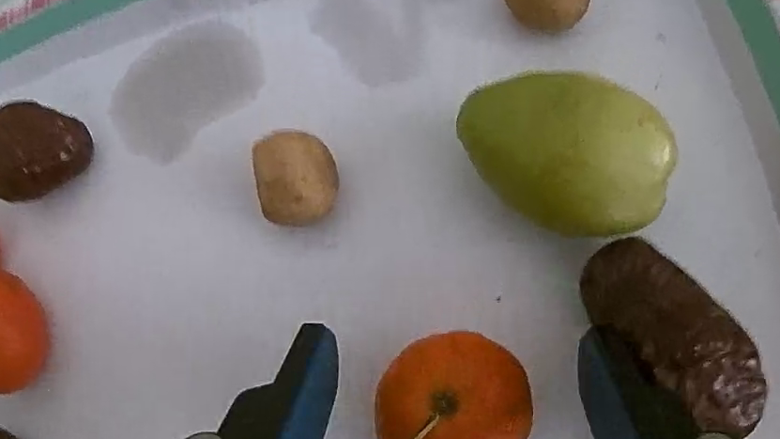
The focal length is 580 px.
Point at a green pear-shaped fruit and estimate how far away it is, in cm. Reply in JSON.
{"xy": [578, 152], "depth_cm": 12.0}
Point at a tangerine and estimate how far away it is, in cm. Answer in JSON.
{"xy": [453, 407], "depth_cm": 11.2}
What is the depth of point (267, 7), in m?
0.179
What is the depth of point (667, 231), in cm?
14.7
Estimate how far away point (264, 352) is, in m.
0.146
